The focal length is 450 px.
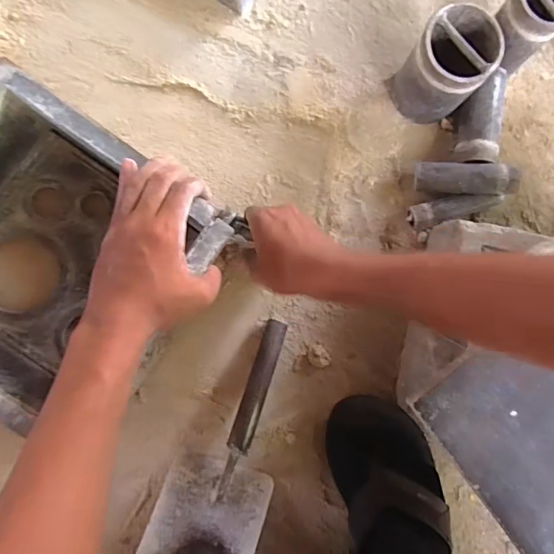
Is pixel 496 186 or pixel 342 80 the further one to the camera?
pixel 342 80

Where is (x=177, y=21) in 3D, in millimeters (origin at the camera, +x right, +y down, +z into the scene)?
(-107, -280, 506)

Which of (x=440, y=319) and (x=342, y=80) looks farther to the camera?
(x=342, y=80)

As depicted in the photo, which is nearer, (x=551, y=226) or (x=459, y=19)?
(x=459, y=19)

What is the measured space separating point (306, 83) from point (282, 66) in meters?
0.033

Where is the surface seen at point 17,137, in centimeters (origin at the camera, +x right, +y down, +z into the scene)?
(-24.5, -13.2, 44.8)

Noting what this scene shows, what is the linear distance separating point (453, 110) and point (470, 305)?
0.288 m

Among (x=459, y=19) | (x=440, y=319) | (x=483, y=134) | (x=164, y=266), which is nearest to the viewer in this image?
(x=440, y=319)

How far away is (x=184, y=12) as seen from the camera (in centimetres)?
50.5

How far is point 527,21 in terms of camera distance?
42.2cm

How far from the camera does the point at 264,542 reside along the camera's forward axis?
49.0 cm

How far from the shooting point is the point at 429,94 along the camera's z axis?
44.0 cm

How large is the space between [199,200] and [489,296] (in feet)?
0.796

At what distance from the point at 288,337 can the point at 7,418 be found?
0.868ft

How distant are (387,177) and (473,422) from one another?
282 millimetres

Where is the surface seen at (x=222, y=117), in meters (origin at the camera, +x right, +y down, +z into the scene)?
(-0.059, -0.177, 0.509)

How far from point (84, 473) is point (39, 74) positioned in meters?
0.407

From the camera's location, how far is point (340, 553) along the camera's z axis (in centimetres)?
49.3

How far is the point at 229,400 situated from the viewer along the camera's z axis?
497 mm

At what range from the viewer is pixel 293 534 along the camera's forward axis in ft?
1.615

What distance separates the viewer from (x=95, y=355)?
32.7cm

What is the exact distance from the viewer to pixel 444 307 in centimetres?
31.0

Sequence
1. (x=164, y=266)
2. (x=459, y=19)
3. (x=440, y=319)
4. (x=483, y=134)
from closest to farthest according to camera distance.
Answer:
1. (x=440, y=319)
2. (x=164, y=266)
3. (x=459, y=19)
4. (x=483, y=134)
